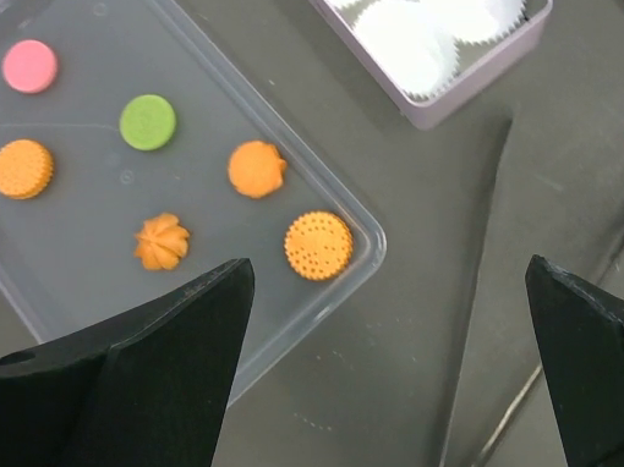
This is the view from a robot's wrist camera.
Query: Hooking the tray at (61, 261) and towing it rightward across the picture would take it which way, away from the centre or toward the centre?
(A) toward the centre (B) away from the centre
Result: (A) toward the centre
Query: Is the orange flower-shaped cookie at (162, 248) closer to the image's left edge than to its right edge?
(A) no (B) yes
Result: (B) yes
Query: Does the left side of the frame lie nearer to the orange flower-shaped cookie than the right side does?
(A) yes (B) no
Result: (A) yes
